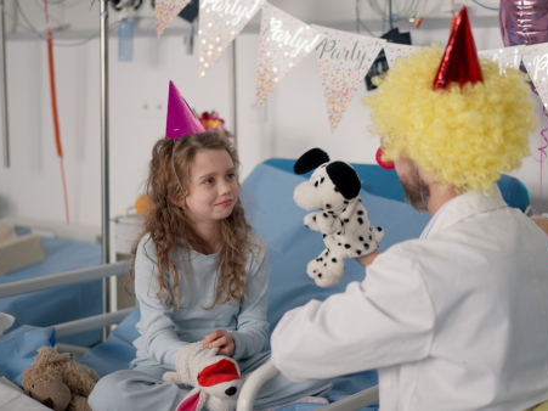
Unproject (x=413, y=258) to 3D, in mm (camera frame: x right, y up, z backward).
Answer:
(194, -73, -1120)

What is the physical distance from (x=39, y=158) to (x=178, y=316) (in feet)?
6.87

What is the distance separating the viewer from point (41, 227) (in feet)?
11.6

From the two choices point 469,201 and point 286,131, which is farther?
point 286,131

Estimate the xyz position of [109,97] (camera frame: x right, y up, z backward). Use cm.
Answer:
(-69, 46, -347)

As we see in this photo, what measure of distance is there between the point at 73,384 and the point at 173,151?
58 cm

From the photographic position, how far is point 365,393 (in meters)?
1.52

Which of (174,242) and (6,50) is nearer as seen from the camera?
(174,242)

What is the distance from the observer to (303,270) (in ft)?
7.58

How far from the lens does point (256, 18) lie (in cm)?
292

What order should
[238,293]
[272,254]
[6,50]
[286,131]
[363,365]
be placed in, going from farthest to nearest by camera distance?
[6,50]
[286,131]
[272,254]
[238,293]
[363,365]

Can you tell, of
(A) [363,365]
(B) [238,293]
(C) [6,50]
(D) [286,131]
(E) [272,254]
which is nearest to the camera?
(A) [363,365]

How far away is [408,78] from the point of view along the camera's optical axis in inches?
50.4

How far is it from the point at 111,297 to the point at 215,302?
1477 mm

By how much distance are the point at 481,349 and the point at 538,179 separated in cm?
141

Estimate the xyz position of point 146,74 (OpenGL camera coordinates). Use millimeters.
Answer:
(-524, 537, -3364)

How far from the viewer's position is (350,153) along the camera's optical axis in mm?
2796

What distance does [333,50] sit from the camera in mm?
2228

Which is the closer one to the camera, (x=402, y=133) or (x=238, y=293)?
(x=402, y=133)

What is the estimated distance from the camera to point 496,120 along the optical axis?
120 centimetres

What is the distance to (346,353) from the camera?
3.74 ft

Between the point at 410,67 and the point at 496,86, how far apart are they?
5.7 inches

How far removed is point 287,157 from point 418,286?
1.94 m
